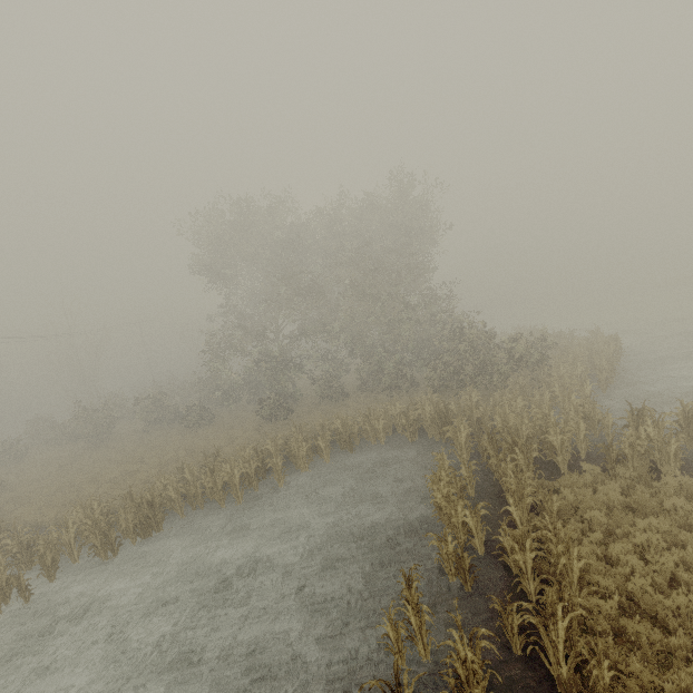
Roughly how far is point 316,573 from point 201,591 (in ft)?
11.6

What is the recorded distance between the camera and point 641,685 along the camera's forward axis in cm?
556

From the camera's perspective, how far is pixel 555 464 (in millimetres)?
12773

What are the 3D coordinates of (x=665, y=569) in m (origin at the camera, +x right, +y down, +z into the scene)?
(6.48, 4.52, 7.15)

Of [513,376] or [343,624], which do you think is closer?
[343,624]

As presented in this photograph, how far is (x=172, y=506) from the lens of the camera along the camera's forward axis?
48.9 ft

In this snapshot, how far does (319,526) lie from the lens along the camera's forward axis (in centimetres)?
1229

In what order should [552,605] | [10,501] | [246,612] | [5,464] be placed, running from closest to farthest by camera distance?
[552,605]
[246,612]
[10,501]
[5,464]

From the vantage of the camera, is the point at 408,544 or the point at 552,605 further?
the point at 408,544

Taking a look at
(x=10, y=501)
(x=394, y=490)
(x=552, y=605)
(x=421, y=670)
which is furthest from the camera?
(x=10, y=501)

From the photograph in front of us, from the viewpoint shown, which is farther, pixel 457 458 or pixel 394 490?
pixel 457 458

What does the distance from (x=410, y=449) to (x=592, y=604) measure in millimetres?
10169

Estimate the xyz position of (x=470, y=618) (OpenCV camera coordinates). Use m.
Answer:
(2.67, 5.84, 7.58)

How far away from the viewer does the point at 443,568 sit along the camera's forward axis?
9139 millimetres

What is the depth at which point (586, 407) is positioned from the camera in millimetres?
14141

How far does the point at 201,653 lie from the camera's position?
27.3 feet

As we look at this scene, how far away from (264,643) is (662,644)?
785cm

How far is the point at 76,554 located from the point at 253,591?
8.19 m

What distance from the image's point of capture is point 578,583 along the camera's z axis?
272 inches

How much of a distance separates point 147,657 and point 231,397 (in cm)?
2165

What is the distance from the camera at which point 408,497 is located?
504 inches
